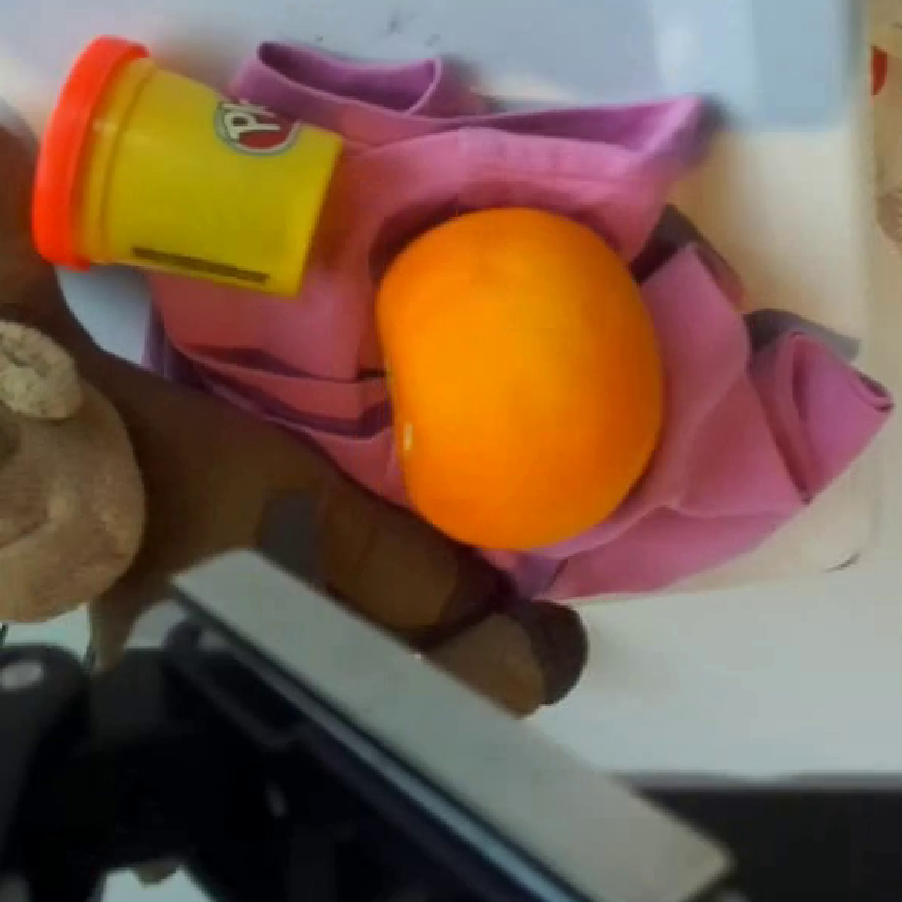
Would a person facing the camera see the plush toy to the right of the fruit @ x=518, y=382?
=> yes
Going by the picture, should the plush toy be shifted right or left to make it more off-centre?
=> left
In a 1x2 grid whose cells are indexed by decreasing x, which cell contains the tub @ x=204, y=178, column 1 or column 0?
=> column 1
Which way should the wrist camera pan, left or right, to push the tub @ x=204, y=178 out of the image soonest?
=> right
